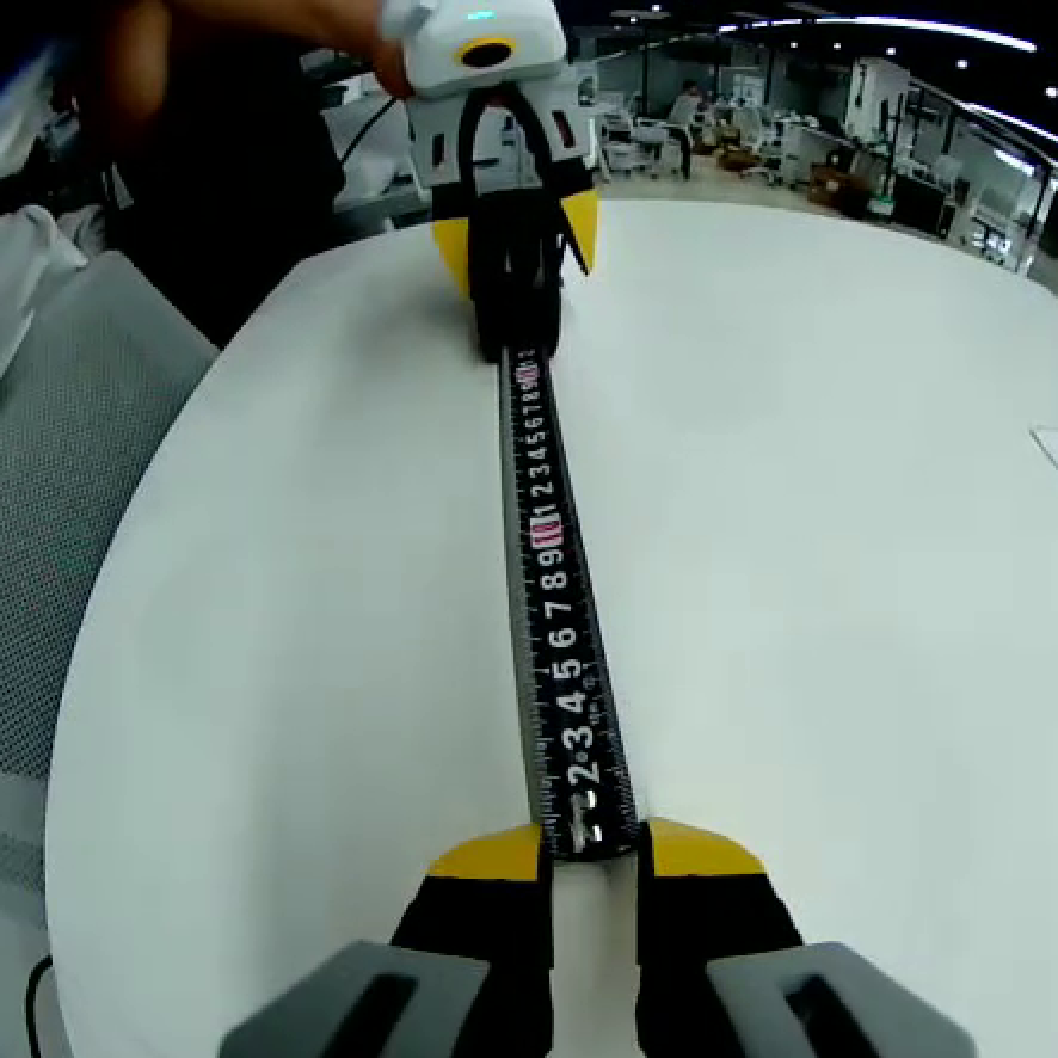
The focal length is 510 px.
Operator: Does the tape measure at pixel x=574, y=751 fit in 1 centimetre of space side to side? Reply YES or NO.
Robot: NO
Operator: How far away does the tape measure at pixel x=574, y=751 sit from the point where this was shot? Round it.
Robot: 5 inches
